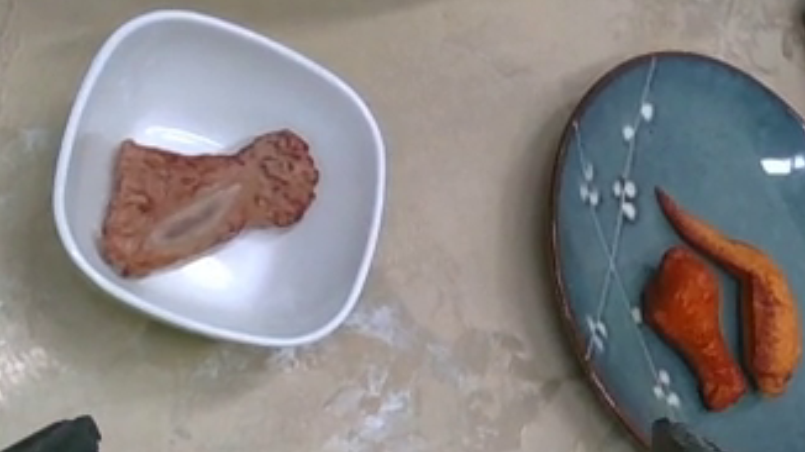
Q: To get the food near x=206, y=196 out of the picture by the longest sideways route, do I slide it left or right?
1: left
2: right
A: 2
Q: Moving sideways at a steady speed, the food near x=206, y=196 would exit the picture slowest by heading which way, right or left?
1: right
2: left
A: 1
